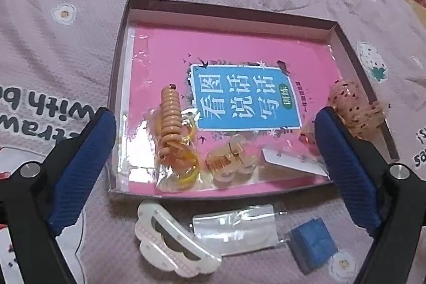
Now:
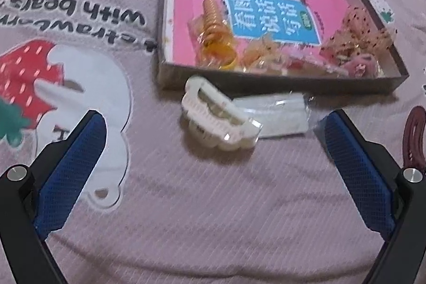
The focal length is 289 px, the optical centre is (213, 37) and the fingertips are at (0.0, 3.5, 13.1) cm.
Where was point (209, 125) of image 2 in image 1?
[163, 260]
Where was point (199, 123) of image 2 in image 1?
[152, 261]
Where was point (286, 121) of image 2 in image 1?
[253, 238]
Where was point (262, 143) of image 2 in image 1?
[224, 261]
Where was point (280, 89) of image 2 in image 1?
[247, 203]
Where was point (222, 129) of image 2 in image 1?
[177, 263]
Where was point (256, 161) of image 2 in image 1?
[217, 280]
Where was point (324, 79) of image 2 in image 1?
[299, 189]
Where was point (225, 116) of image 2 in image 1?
[181, 249]
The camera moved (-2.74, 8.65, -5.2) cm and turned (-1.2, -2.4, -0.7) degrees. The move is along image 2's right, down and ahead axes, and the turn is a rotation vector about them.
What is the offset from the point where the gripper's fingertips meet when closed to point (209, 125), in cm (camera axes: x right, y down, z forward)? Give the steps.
In image 1: (163, 260)
Lens distortion: too large to triangulate
Estimated depth ≈ 21.5 cm
Right of the camera ≈ -0.3 cm
Down from the camera ≈ 6.7 cm
Offset = (right, down, depth) − fingertips = (-0.3, 6.7, 21.5) − (0.0, 3.5, 13.1) = (-0.3, 3.2, 8.4) cm
Between the fingers? no
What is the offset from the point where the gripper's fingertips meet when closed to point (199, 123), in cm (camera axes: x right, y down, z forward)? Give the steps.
In image 1: (152, 261)
Lens distortion: too large to triangulate
Estimated depth ≈ 21.6 cm
Right of the camera ≈ -1.1 cm
Down from the camera ≈ 6.6 cm
Offset = (right, down, depth) − fingertips = (-1.1, 6.6, 21.6) − (0.0, 3.5, 13.1) = (-1.1, 3.1, 8.5) cm
Between the fingers? no
